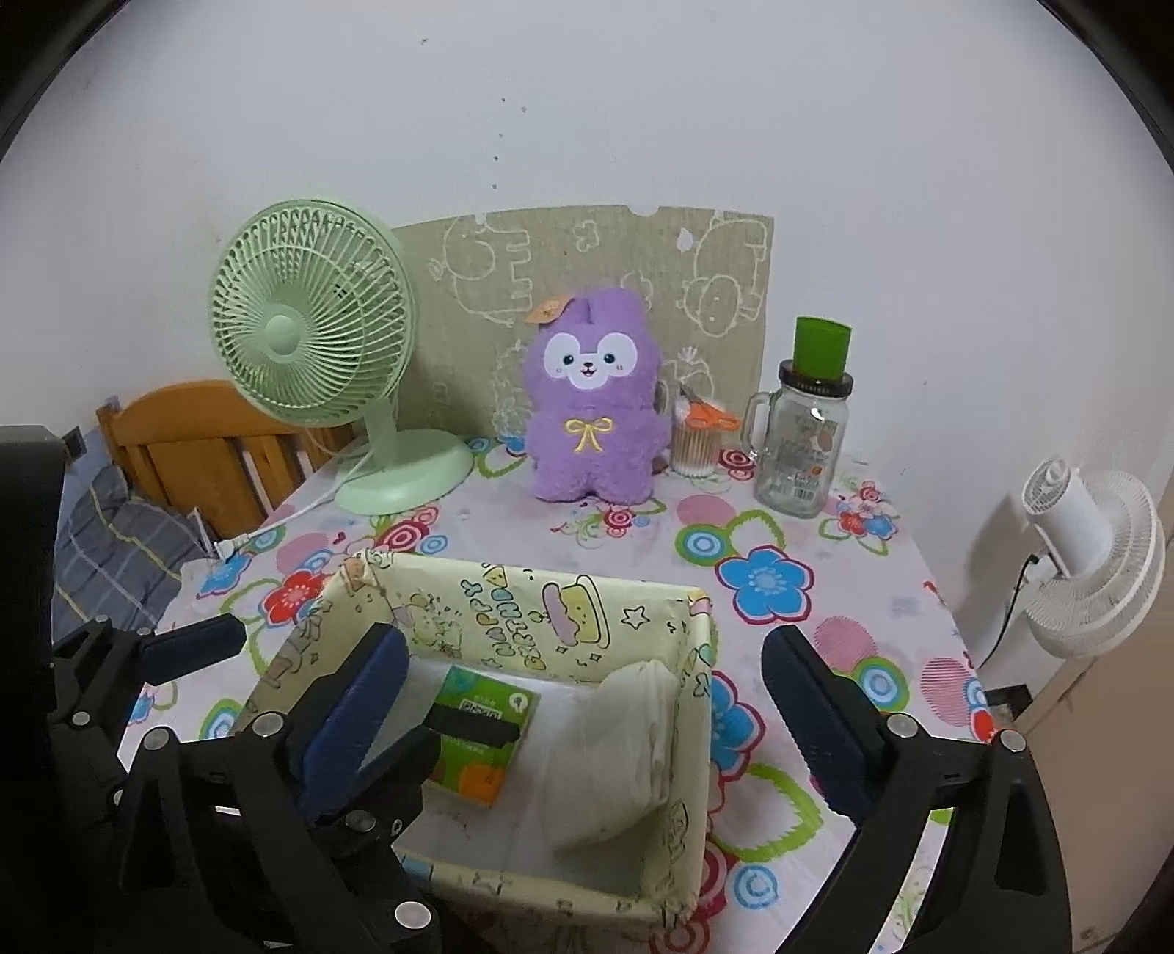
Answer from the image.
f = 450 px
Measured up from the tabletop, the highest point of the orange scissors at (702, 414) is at 3.2 in.
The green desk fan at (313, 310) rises 11.9 in from the tabletop.
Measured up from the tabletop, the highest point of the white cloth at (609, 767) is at 3.5 in.
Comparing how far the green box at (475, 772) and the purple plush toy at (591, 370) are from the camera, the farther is the purple plush toy.
